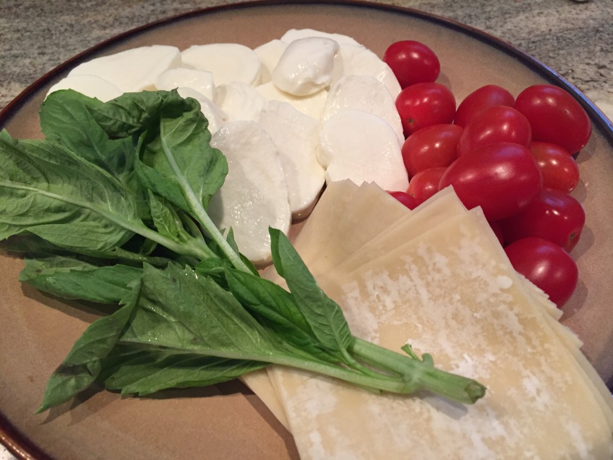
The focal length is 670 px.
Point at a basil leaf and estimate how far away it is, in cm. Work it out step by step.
Position in the image: (310, 297)
Edge pixels: (270, 229), (346, 354)
Span in pixels = √((346 - 270)² + (354 - 229)²) = 146 px
Real span ≈ 3.8 cm
Depth = focal length × real span / span in pixels = 670 × 3.8 / 146 = 17.4 cm
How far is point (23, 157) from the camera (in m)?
0.195
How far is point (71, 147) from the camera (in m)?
0.202
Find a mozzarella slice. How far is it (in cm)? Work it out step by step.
Position in the image: (250, 189)
Edge pixels: (243, 121), (258, 264)
Span in pixels = √((258 - 243)² + (264 - 121)²) = 144 px
Real span ≈ 4.9 cm
Depth = focal length × real span / span in pixels = 670 × 4.9 / 144 = 22.8 cm
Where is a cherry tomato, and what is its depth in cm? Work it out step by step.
Position in the image: (495, 179)
Edge pixels: (439, 182), (542, 178)
Span in pixels = √((542 - 439)² + (182 - 178)²) = 103 px
Real span ≈ 3.1 cm
Depth = focal length × real span / span in pixels = 670 × 3.1 / 103 = 20.2 cm
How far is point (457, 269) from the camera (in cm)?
18.6
